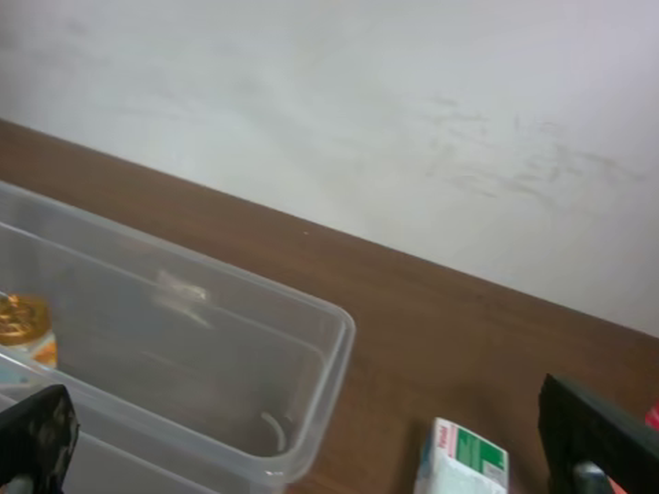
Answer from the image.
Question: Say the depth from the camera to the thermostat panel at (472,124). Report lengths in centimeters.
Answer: not found

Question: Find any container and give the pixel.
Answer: (198,360)

